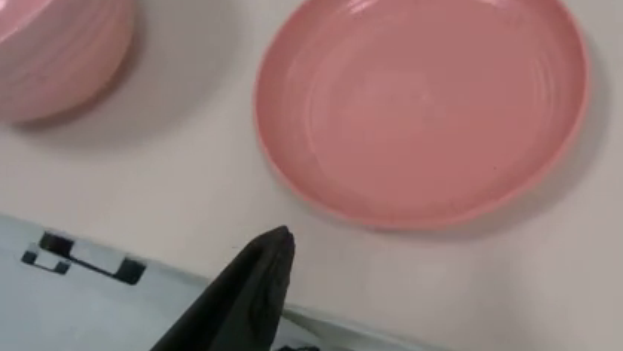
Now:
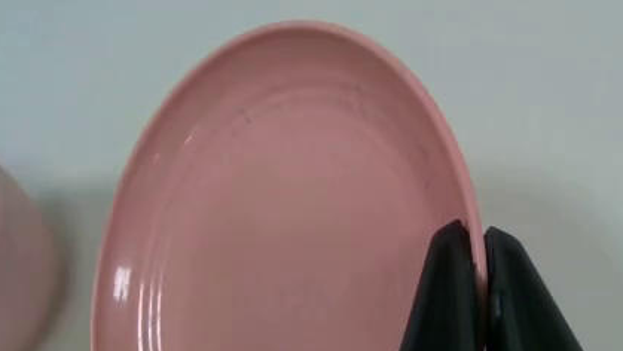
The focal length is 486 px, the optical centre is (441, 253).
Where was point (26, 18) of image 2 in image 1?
out of view
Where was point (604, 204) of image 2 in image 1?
out of view
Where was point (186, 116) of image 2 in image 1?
out of view
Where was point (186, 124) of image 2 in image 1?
out of view
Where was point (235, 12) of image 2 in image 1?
out of view
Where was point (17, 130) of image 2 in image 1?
out of view
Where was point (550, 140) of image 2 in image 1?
out of view
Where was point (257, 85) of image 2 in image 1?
out of view
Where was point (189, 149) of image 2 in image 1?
out of view
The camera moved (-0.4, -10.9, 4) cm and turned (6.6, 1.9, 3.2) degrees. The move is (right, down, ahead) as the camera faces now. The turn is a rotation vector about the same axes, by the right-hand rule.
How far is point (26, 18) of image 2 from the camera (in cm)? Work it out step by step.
In image 1: out of view, so can't triangulate
Depth: about 40.4 cm
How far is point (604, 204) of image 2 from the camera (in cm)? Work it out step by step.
In image 1: out of view, so can't triangulate
Depth: about 25.5 cm
